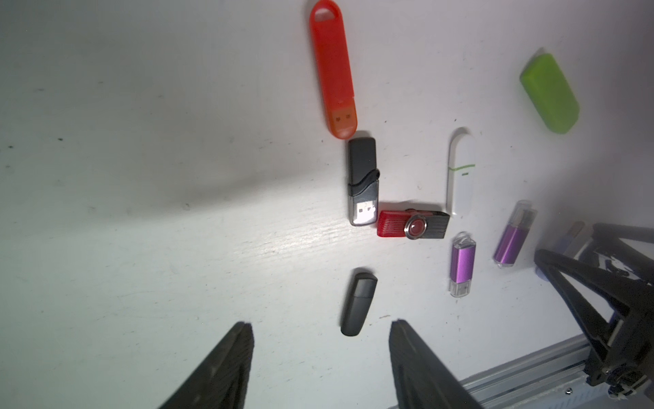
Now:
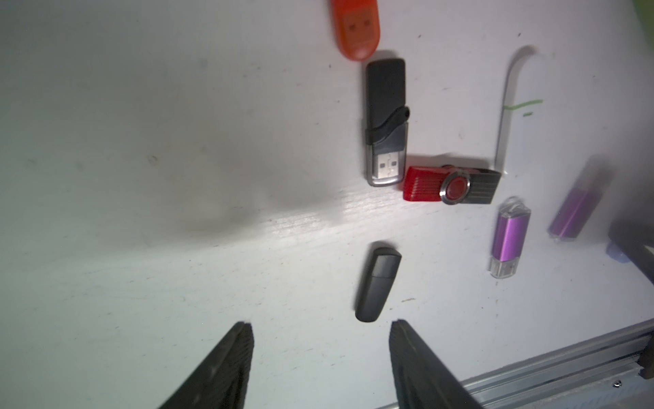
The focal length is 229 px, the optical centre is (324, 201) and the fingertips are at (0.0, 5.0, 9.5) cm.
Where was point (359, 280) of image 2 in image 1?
[343, 300]
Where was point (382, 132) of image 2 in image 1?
[359, 187]
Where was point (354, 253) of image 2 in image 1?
[339, 278]
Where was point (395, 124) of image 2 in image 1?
[370, 181]
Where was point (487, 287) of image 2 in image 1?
[449, 305]
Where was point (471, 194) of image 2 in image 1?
[428, 231]
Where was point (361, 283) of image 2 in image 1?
[345, 303]
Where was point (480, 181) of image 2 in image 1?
[434, 221]
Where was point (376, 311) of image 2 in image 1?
[358, 326]
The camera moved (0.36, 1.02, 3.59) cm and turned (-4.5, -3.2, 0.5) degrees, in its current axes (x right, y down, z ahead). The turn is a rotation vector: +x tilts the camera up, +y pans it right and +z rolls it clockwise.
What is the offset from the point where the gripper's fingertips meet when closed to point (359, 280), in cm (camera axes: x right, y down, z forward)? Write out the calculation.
In image 1: (343, 300)
Lens distortion: small
With the camera's turn undone = (343, 300) rotated by (4.5, 3.2, -0.5) degrees = (356, 280)
Shift in x = 356 - 359 = -3 px, too small to triangulate
Depth ≈ 14.9 cm
Right of the camera ≈ 2.3 cm
Down from the camera ≈ 4.8 cm
From the fingertips = (right, down, depth) - fingertips = (2.3, 4.8, 14.9) - (0.0, 5.0, 9.5) = (2.3, -0.2, 5.4) cm
If I closed now, would that point be between the fingertips? no
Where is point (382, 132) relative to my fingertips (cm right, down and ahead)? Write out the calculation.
In image 1: (359, 187)
Lens distortion: small, but non-square pixels can throw off triangulation
Depth ≈ 10.6 cm
Right of the camera ≈ 2.7 cm
Down from the camera ≈ -3.0 cm
From the fingertips = (right, down, depth) - fingertips = (2.7, -3.0, 10.6) - (0.0, 5.0, 9.5) = (2.7, -8.0, 1.1) cm
If I closed now, would that point be between the fingertips? no
